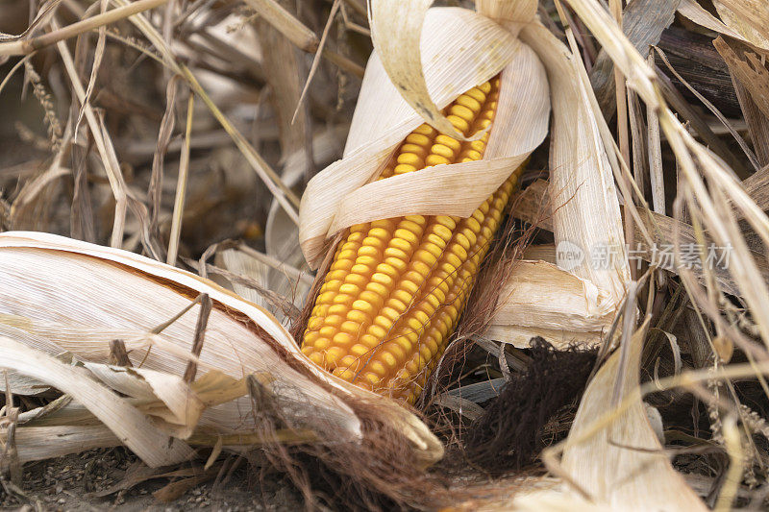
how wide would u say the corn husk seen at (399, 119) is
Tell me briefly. About 2.8 in.
